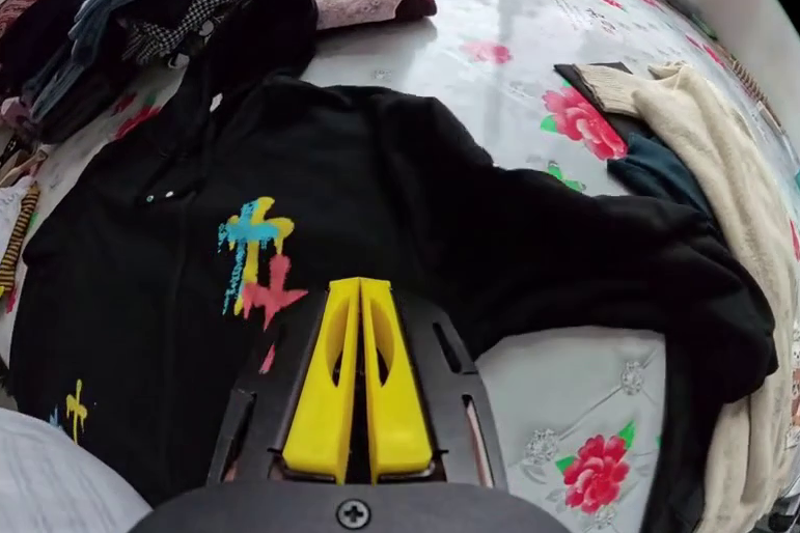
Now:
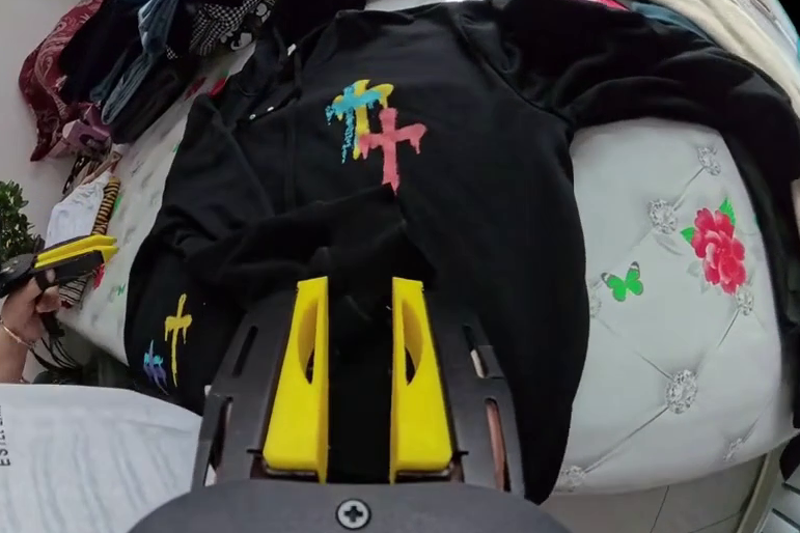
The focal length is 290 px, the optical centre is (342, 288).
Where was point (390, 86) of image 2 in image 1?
[291, 224]
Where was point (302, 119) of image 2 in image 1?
[194, 230]
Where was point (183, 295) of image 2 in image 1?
[78, 381]
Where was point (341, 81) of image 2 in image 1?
[247, 185]
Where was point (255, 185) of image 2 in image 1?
[142, 299]
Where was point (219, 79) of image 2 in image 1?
[146, 104]
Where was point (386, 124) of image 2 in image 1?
[275, 279]
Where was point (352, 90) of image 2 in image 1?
[250, 213]
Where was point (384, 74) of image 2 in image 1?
[293, 192]
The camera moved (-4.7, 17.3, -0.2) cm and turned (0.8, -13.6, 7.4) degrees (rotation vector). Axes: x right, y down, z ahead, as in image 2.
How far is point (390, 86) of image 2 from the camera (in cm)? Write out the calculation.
Match in image 1: (291, 224)
Lens distortion: too large to triangulate
Depth ≈ 28.8 cm
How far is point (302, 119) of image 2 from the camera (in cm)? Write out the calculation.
Match in image 1: (194, 230)
Lens distortion: too large to triangulate
Depth ≈ 33.7 cm
